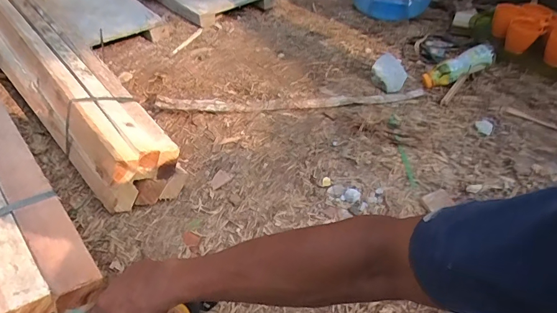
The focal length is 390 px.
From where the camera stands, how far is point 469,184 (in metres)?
0.78

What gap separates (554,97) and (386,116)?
1.637 ft

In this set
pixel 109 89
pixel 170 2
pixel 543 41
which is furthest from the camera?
pixel 543 41

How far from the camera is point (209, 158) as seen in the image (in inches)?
30.45

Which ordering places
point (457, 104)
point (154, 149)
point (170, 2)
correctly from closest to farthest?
1. point (154, 149)
2. point (457, 104)
3. point (170, 2)

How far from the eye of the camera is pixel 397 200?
740 millimetres

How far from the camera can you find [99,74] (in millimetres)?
748

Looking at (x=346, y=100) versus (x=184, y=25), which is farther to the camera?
(x=184, y=25)

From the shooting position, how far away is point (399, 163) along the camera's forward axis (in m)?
0.80

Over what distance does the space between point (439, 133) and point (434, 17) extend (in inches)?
29.75

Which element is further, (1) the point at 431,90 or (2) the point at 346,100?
(1) the point at 431,90

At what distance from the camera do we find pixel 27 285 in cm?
44.1

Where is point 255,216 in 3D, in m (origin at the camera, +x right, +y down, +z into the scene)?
(-0.041, 0.106, 0.678)

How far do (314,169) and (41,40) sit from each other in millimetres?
603

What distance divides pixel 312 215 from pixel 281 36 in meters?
0.62

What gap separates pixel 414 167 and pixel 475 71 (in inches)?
19.93

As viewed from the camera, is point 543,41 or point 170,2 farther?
point 543,41

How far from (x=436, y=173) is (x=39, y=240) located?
0.70m

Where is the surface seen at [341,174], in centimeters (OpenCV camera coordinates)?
(12.6, 3.5, 77.2)

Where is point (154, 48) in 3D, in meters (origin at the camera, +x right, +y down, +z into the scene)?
(-0.332, -0.290, 1.032)

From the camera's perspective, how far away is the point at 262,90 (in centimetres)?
92.7

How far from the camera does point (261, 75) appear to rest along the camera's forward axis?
970 mm

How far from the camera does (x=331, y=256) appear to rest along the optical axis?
32.4 centimetres
